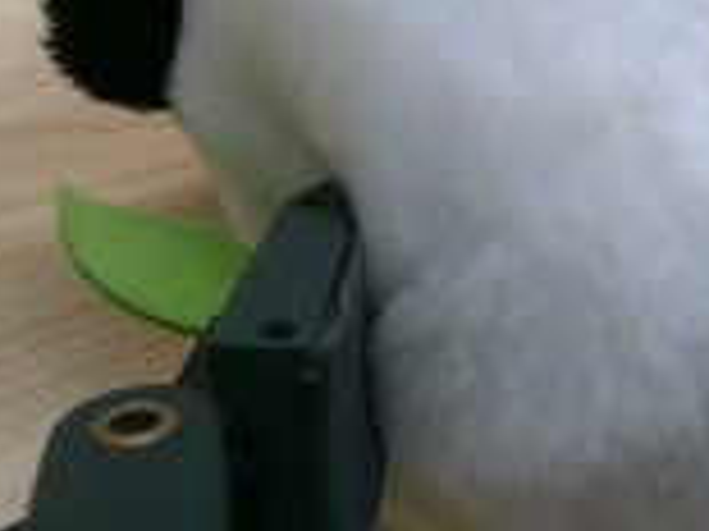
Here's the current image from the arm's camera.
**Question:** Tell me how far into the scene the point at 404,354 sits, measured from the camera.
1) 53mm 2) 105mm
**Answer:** 2)

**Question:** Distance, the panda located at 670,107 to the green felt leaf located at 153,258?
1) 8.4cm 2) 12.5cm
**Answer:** 1)

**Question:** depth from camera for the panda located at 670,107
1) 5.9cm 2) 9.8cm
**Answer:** 2)

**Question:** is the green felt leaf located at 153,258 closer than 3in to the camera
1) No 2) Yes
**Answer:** 1)

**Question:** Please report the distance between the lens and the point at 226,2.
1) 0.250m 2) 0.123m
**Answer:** 2)

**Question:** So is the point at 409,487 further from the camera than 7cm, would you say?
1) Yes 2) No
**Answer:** 1)

